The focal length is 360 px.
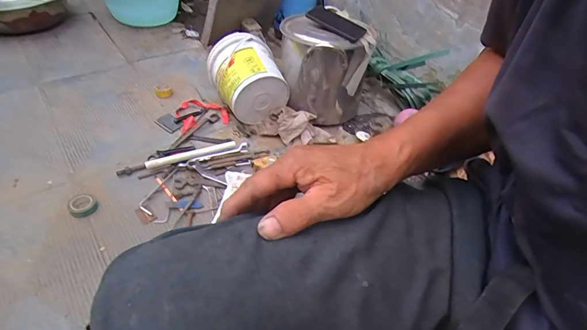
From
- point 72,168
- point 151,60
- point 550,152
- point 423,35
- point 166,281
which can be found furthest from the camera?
point 151,60

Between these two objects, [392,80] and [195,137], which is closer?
[195,137]

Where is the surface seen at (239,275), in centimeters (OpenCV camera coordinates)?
(-3.5, 7.2, 23.3)

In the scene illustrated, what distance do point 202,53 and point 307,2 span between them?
43.5 cm

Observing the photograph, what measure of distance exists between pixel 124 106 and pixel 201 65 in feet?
1.136

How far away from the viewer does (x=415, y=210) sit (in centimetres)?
30.7

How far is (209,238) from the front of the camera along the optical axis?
0.249m

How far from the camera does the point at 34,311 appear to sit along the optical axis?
0.628 metres

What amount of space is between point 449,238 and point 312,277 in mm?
128

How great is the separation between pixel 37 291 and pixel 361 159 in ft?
2.240

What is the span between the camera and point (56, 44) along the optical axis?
116.0 centimetres

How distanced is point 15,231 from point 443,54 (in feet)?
3.691

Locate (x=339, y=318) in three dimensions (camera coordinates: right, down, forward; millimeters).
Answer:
(33, 110, 256)

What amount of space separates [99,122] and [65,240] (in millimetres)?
386

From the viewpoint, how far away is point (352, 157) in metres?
0.283

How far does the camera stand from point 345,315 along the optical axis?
10.15 inches

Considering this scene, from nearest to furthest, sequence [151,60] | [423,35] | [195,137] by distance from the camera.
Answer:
[195,137] → [423,35] → [151,60]

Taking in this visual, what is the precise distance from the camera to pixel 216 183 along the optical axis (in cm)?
88.2

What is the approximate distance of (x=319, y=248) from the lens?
0.258m

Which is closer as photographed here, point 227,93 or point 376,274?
point 376,274

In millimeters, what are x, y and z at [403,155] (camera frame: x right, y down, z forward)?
(91, -8, 295)

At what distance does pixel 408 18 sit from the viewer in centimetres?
112.7

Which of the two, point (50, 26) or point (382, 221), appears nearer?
point (382, 221)
